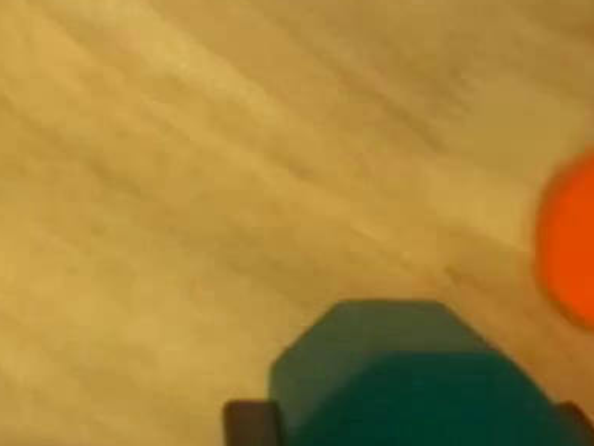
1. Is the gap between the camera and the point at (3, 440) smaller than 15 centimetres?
no
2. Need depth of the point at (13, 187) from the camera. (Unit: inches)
The depth is 9.3 inches.
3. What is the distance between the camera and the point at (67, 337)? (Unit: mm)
Looks like 241 millimetres.
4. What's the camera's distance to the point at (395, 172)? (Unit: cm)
It's about 23.1 centimetres away.
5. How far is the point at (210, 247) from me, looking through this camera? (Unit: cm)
It's about 23.6 centimetres away.
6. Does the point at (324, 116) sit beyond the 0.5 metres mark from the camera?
no
